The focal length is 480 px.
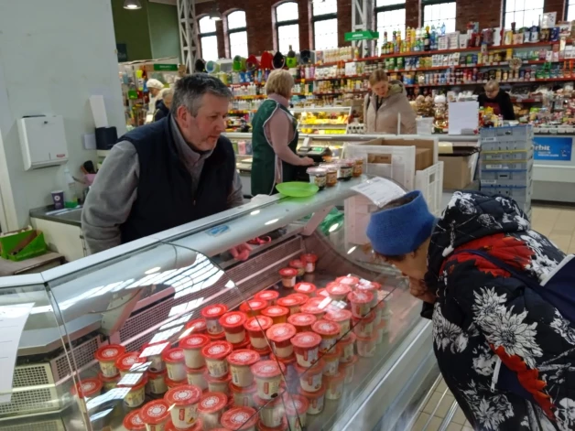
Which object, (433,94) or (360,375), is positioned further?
(433,94)

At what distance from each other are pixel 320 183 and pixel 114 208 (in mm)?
947

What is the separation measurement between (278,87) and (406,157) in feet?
4.94

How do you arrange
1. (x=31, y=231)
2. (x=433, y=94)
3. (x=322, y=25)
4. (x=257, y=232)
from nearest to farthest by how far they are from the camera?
(x=257, y=232) → (x=31, y=231) → (x=433, y=94) → (x=322, y=25)

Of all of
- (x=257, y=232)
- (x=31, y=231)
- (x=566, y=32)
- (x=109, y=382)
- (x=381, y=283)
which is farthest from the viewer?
(x=566, y=32)

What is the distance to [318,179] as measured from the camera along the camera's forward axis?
2.31 m

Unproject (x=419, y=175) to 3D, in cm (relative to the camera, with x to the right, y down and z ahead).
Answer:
(77, -24, 279)

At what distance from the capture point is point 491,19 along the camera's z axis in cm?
1178

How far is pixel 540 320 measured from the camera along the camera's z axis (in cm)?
107

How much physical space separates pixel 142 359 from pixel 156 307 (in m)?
0.16

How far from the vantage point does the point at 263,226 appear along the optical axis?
1.79 metres

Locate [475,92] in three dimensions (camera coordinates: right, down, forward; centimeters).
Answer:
(395, -257, 1002)

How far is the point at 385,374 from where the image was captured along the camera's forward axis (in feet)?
6.41

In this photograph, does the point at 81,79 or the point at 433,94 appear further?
the point at 433,94

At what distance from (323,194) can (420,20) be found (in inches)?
476

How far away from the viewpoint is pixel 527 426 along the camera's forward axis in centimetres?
133

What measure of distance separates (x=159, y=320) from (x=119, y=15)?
54.8 feet

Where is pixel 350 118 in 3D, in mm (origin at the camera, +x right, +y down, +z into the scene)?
(941, -1456, 7160)

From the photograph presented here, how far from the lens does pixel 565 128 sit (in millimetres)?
7051

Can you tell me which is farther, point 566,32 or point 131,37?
point 131,37

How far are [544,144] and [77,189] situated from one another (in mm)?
6652

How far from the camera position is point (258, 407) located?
1.51 m

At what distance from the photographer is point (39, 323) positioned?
1160mm
